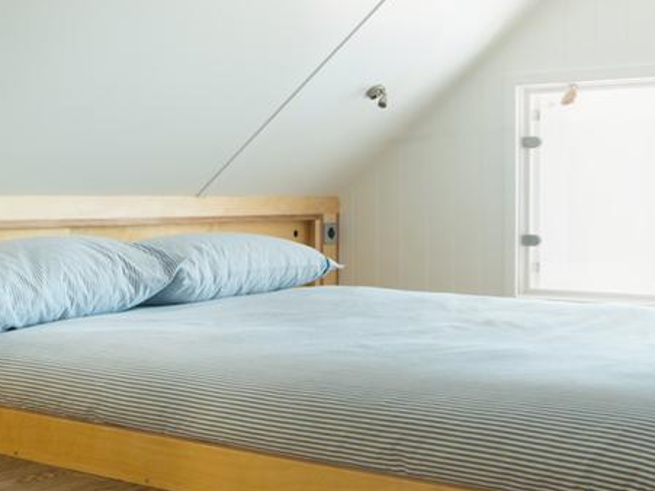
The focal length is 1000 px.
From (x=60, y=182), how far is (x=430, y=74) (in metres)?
1.69

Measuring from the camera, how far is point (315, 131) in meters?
4.26

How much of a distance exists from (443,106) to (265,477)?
9.77 feet

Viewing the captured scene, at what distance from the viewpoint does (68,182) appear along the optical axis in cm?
359

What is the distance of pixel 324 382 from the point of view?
2023 mm

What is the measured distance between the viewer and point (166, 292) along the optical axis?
3.34m

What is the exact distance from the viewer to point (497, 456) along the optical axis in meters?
1.72

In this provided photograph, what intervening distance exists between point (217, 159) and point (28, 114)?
993 mm

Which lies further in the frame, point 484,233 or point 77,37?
point 484,233

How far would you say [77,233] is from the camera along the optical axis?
3.74 m

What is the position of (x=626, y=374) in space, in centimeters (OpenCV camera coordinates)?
(58, 25, 189)

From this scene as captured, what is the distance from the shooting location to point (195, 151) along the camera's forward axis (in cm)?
386

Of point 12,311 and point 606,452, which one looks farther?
point 12,311

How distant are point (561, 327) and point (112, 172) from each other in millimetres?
1803

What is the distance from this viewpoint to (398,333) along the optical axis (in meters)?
2.60

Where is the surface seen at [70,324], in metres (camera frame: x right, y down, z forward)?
(-0.70, 0.22, 2.81)

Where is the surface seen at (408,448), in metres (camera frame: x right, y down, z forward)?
(0.15, 0.37, 1.82)

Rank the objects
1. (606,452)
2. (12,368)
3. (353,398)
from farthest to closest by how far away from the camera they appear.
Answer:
(12,368) → (353,398) → (606,452)

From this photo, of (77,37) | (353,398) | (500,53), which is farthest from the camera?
(500,53)

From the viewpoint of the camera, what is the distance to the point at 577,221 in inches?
188

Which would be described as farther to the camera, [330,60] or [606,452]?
[330,60]

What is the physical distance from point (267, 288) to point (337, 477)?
1.89m

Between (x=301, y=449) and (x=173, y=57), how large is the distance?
5.71 ft
